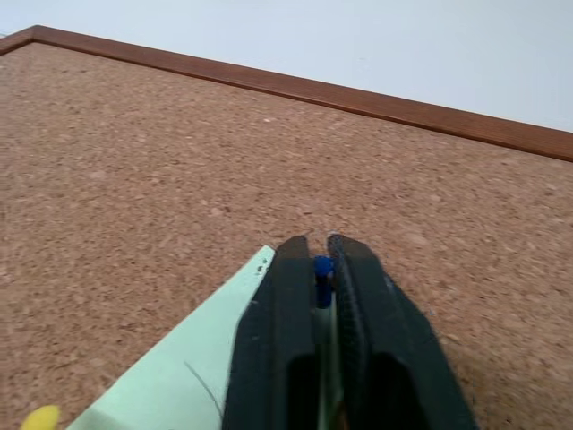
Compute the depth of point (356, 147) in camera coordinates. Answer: Approximately 5.6in.
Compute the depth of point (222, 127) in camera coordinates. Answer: Approximately 6.1in.
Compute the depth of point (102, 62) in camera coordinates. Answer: Approximately 8.1in.
